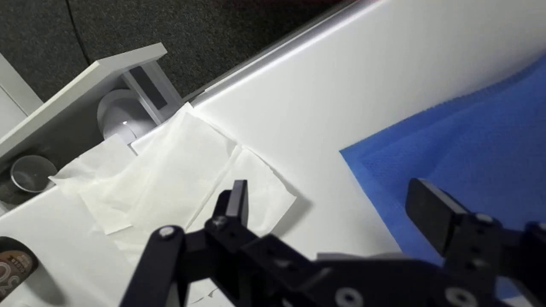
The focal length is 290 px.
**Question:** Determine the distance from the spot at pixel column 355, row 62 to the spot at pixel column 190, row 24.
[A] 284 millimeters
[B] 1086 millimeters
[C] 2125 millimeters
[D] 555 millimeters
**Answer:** B

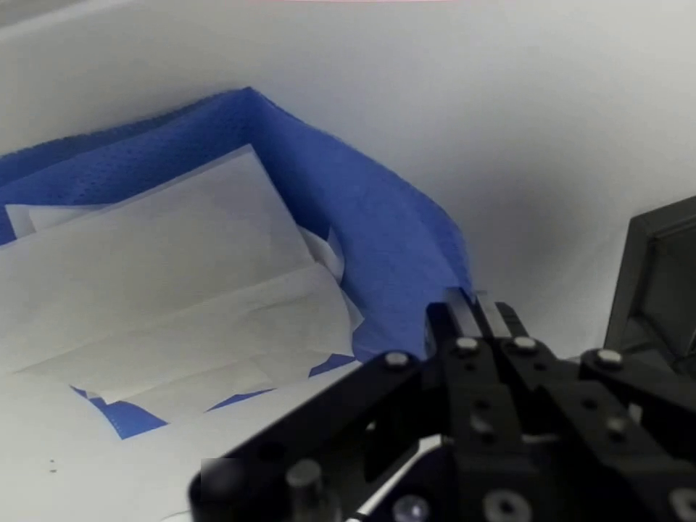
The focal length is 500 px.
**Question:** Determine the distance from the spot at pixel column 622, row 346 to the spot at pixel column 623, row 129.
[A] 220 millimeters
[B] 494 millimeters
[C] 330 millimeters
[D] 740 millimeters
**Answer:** A

